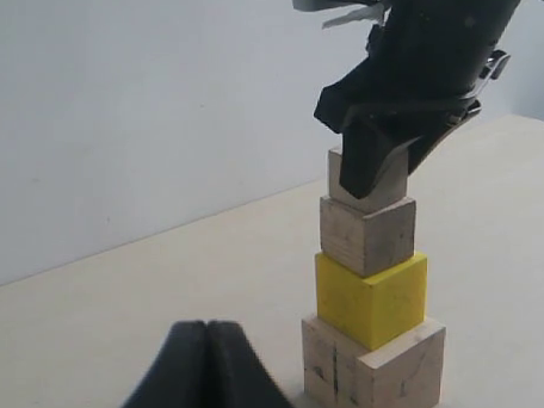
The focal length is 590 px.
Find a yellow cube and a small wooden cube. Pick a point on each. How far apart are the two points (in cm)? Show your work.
Yellow cube: pixel (372, 309), depth: about 43.1 cm
Small wooden cube: pixel (368, 243), depth: about 41.6 cm
Gap across the image: about 4.9 cm
Depth gap = 43.1 - 41.6 = 1.5 cm
Straight-line distance = sqrt(gap across the image^2 + depth gap^2) = sqrt(4.9^2 + 1.5^2) = 5.1 cm
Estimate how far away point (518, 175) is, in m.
0.864
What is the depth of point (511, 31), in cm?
100.7
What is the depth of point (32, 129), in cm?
68.2
